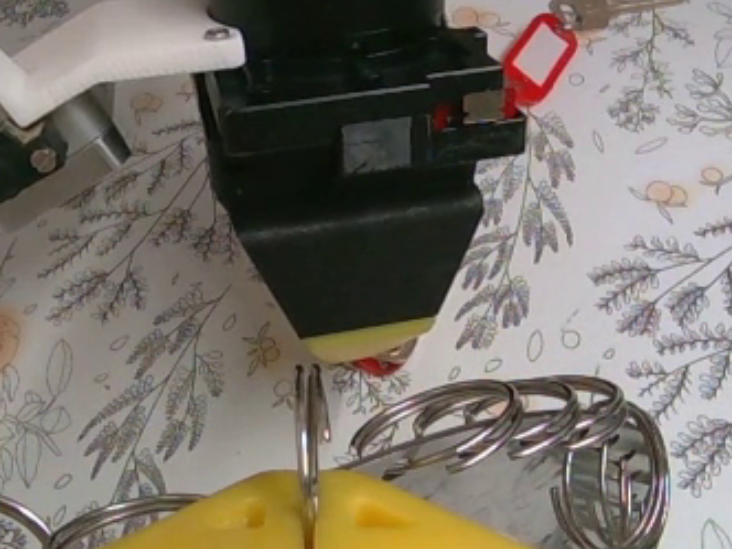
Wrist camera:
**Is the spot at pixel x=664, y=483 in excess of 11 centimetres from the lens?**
yes

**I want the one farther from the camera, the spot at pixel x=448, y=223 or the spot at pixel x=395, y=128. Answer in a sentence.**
Between the spot at pixel x=395, y=128 and the spot at pixel x=448, y=223, the one that lies farther from the camera is the spot at pixel x=448, y=223.

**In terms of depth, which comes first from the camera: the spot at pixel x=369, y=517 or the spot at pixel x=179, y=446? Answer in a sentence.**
Of the spot at pixel x=369, y=517 and the spot at pixel x=179, y=446, the lower depth value goes to the spot at pixel x=369, y=517.

